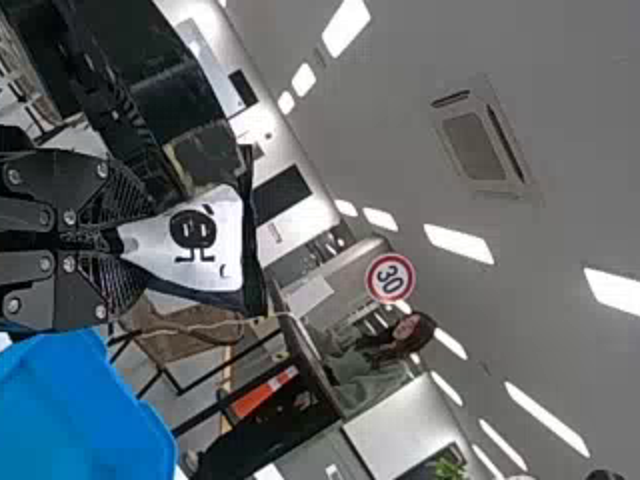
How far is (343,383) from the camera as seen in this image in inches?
94.62

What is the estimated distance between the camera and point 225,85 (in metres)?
6.528

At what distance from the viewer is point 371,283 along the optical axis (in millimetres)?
3984

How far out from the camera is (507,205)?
3.273 meters

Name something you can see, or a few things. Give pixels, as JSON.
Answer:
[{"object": "packet", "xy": [201, 235]}]

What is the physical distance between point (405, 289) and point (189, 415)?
2.119m

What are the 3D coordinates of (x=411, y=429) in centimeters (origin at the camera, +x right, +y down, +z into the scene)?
(148.7, 312.3, 727.1)

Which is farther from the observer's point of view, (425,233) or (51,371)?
(425,233)

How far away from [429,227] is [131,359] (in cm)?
323.3

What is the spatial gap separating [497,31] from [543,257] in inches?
63.75

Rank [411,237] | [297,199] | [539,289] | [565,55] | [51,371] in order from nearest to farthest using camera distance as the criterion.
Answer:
[51,371], [565,55], [539,289], [411,237], [297,199]

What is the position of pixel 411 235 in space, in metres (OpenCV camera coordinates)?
(1.063, -0.060, 5.224)

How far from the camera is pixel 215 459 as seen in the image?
2.185 m

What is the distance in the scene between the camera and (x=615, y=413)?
3.512 meters

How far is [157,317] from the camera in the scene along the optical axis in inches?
68.89

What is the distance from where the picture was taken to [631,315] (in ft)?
9.141

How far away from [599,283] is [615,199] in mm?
703

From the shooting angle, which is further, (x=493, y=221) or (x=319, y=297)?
(x=493, y=221)
